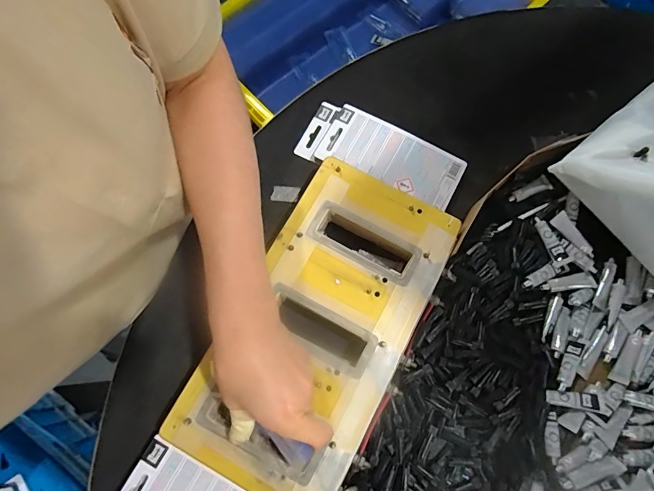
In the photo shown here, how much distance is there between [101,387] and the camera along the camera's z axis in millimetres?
978

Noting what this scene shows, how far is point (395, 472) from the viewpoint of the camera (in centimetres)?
36.3

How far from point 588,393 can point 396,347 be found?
195mm

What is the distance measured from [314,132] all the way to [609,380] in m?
0.417

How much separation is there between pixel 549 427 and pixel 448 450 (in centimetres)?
10.3

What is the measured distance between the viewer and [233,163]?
30.7 centimetres

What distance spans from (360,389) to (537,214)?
0.273 metres

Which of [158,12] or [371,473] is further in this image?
[371,473]

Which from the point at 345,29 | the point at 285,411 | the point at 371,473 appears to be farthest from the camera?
the point at 345,29

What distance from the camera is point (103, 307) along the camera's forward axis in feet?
1.104

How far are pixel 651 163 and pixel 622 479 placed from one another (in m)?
0.292

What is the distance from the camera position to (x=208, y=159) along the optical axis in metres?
0.303

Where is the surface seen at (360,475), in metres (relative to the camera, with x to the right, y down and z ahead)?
(0.032, 0.214, 0.362)

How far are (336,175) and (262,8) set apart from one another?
1.425 ft

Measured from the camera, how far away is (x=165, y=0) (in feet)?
0.794

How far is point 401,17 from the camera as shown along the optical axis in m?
0.721

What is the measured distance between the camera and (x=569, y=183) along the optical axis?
0.395 metres

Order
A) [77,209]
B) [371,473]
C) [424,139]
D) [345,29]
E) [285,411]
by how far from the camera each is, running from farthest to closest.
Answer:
[345,29]
[424,139]
[371,473]
[285,411]
[77,209]

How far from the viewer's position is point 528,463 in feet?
1.172

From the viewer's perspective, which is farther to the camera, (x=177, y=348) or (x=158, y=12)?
(x=177, y=348)

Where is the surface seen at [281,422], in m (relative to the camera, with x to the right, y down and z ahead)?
(-0.033, 0.131, 0.292)

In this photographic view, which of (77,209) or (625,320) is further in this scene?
(625,320)

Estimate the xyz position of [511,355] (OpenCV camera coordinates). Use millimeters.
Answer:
(189, 112, 387)
